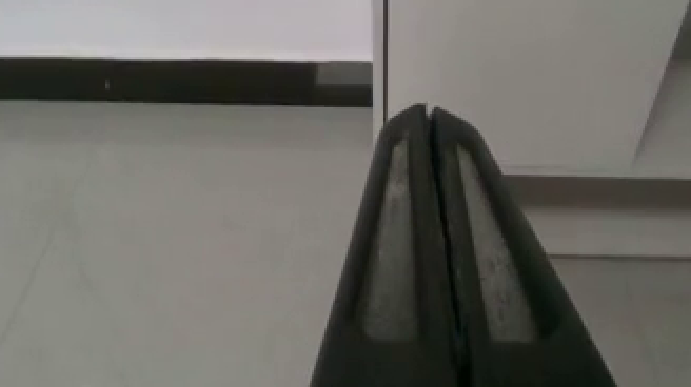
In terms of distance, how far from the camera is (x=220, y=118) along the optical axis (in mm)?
1002

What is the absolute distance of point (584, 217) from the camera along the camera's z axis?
2.751 ft

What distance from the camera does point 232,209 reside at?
2.947 ft

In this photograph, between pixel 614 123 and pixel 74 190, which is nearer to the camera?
pixel 614 123

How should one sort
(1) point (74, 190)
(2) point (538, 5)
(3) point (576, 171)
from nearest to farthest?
(2) point (538, 5)
(3) point (576, 171)
(1) point (74, 190)

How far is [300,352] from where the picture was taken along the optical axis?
2.510 feet

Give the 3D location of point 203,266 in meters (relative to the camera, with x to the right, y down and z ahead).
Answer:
(-0.173, 0.087, 0.843)

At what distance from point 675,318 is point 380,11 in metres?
0.497

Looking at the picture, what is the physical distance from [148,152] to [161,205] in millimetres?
98

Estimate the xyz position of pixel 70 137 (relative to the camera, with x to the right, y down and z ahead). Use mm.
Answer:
(-392, -80, 987)

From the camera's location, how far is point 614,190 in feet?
2.803

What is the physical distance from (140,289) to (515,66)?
0.501 meters

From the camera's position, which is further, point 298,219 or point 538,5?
point 298,219

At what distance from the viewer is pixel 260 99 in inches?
40.35

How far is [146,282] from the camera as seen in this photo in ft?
2.722

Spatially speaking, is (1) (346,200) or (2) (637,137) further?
(1) (346,200)

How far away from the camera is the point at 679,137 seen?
2.448ft

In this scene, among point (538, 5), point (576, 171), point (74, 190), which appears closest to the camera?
point (538, 5)

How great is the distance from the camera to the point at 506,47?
0.630 m

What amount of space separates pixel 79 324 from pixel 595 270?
0.609 metres

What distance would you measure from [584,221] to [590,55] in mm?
268

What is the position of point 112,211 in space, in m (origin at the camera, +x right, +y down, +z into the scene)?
(-0.302, 0.023, 0.901)

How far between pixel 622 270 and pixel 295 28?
0.535m
